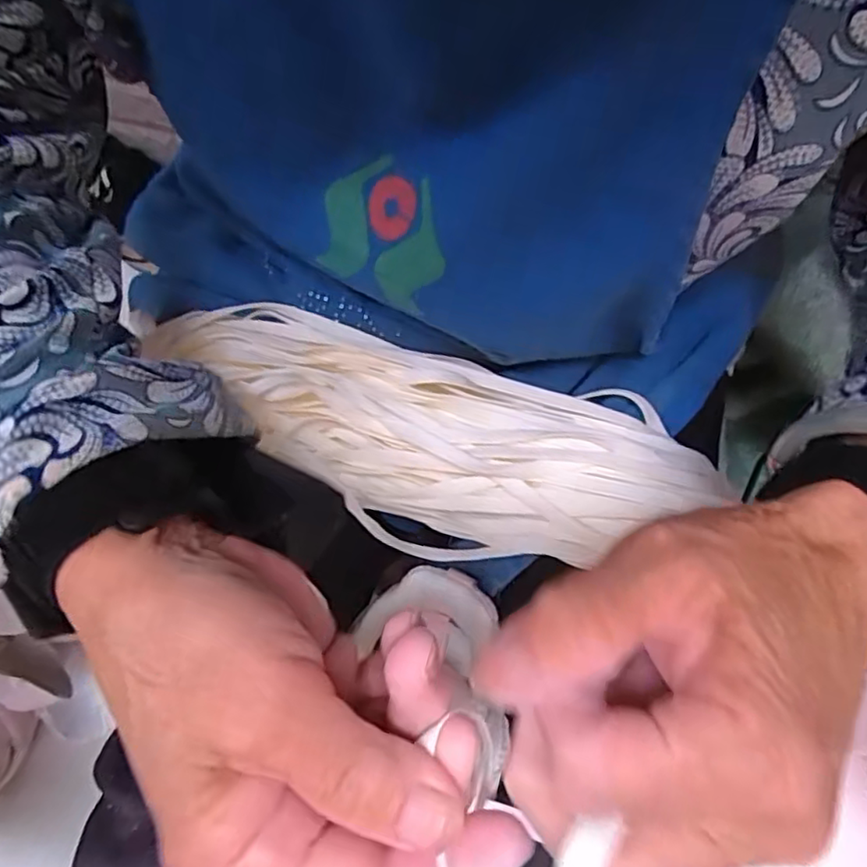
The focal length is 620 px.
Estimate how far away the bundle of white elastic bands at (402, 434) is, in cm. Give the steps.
Opposite edges: (143, 348), (736, 498)
Actual size: about 31.6 cm
Size in the image = sqrt((736 - 143)^2 + (498 - 348)^2) = 612 px
Depth = focal length * actual size / size in the image = 620 * 31.6 / 612 = 32.0 cm
